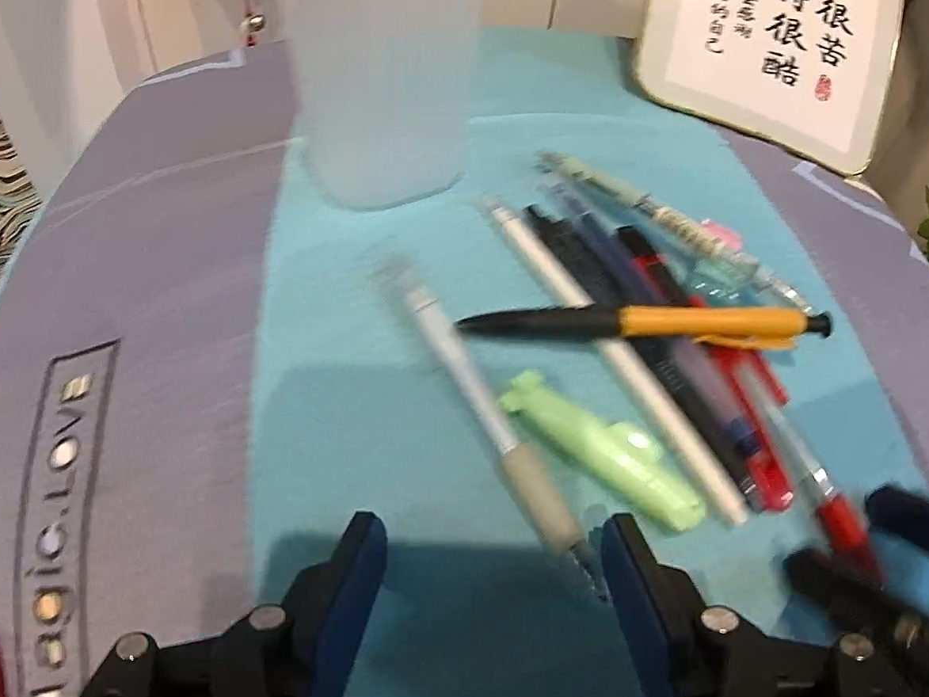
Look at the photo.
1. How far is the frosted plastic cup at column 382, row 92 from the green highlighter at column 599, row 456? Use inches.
5.5 in.
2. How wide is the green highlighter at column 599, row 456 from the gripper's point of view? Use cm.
1.9 cm.
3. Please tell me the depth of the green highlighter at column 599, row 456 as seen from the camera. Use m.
0.130 m.
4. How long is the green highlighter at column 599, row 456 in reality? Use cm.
7.0 cm.
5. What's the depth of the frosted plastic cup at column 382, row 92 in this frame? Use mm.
140 mm.
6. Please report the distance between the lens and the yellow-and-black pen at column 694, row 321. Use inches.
5.7 in.
